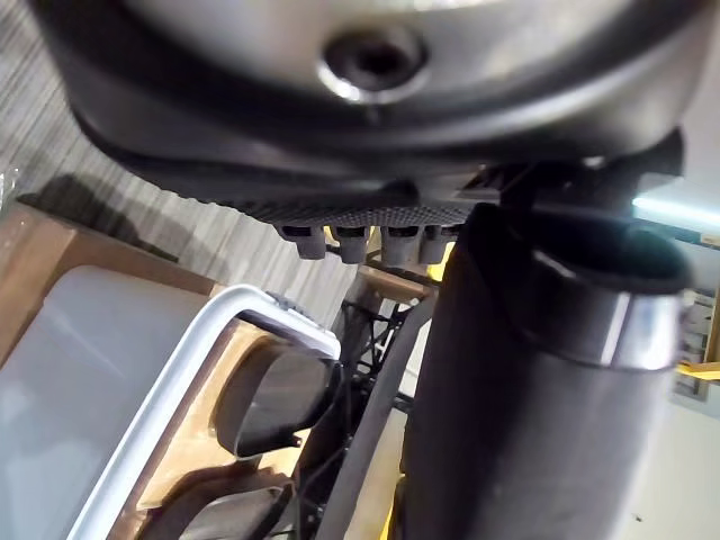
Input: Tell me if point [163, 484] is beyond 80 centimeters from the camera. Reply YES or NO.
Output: NO
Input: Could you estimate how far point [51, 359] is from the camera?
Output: 46.2 centimeters
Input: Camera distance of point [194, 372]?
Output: 38.2 centimeters
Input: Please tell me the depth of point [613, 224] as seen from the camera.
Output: 4.9 centimeters
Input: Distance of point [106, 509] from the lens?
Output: 34.4 centimeters
